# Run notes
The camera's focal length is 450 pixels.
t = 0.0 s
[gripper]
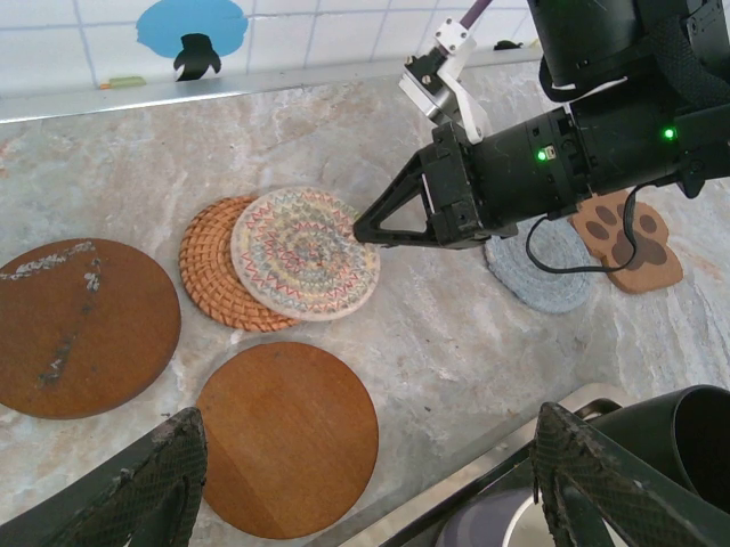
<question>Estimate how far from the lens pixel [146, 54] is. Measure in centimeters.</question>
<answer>37.0 centimetres</answer>
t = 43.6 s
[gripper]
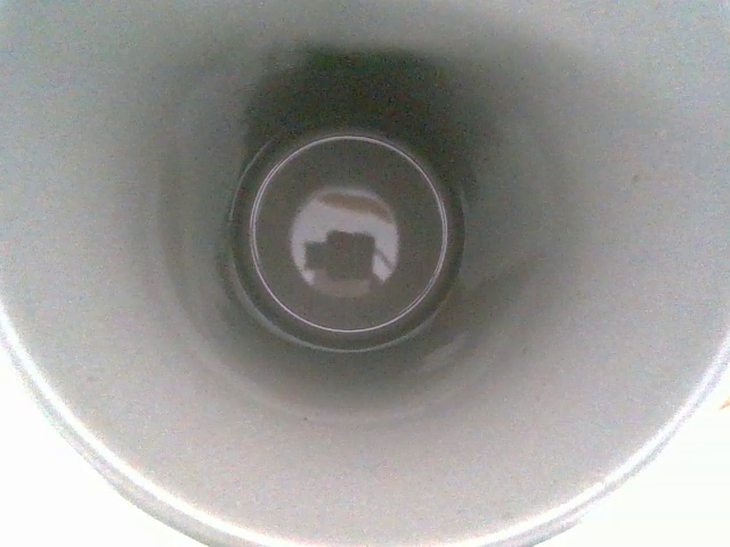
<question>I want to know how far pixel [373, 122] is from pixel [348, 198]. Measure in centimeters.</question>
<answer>2.8 centimetres</answer>
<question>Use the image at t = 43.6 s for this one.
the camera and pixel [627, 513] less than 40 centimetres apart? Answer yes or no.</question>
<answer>yes</answer>
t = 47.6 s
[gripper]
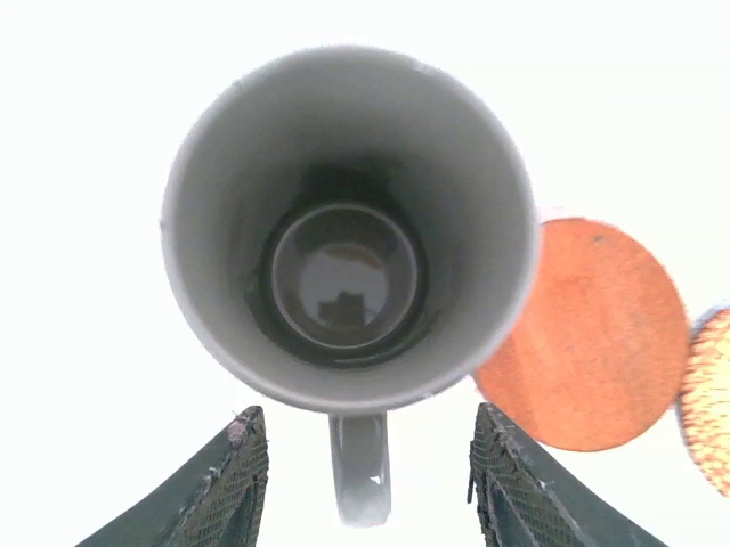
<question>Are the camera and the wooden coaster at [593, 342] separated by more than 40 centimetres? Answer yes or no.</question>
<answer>no</answer>
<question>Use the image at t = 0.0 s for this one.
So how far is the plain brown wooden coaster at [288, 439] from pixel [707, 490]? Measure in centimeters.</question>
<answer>24.3 centimetres</answer>
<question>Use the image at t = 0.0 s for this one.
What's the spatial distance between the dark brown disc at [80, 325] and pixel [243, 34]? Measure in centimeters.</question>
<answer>28.7 centimetres</answer>
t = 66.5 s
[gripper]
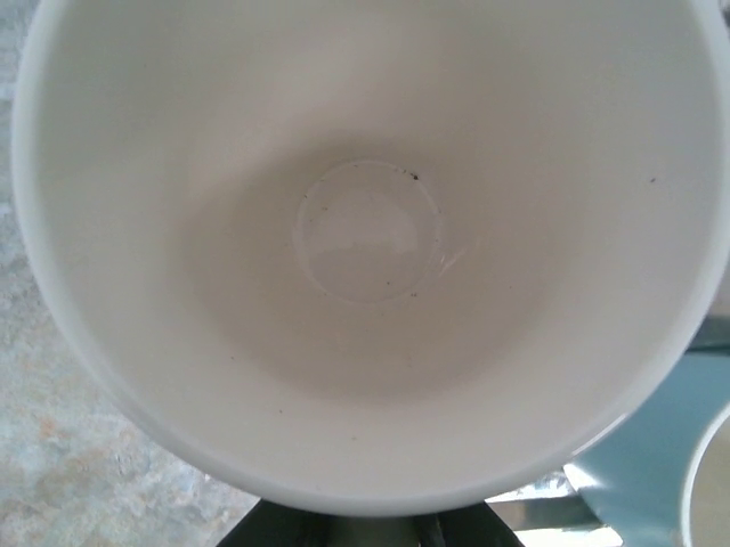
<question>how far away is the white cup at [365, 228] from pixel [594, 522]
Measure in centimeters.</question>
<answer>19.0 centimetres</answer>
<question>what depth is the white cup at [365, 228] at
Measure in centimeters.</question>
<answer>14.8 centimetres</answer>
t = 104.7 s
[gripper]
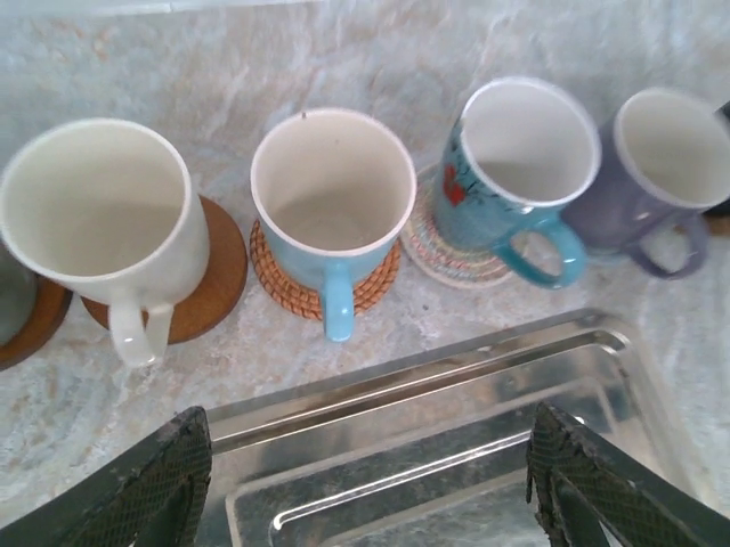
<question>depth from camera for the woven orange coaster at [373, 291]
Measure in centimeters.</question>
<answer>31.7 centimetres</answer>
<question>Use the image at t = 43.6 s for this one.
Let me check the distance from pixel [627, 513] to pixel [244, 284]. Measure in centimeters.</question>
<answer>16.8 centimetres</answer>
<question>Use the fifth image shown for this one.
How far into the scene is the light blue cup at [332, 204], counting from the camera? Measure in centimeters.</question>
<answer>31.8 centimetres</answer>
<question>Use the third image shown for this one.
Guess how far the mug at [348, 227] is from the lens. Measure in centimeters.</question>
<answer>20.7 centimetres</answer>
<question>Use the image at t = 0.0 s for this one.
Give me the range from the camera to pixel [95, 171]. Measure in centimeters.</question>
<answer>31.6 centimetres</answer>
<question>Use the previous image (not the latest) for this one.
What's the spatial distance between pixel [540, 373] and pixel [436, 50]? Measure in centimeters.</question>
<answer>6.4 centimetres</answer>
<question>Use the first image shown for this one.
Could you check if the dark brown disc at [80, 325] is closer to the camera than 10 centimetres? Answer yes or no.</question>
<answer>no</answer>
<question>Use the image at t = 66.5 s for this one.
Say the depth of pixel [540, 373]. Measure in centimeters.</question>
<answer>6.1 centimetres</answer>
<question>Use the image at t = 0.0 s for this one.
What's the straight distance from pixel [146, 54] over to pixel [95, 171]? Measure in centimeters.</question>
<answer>12.4 centimetres</answer>
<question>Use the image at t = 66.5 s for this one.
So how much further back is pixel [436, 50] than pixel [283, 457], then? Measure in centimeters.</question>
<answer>3.4 centimetres</answer>
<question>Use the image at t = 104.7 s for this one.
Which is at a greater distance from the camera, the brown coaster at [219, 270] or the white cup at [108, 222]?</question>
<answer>the brown coaster</answer>
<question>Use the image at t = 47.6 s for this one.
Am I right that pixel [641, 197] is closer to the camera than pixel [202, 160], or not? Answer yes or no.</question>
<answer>no</answer>
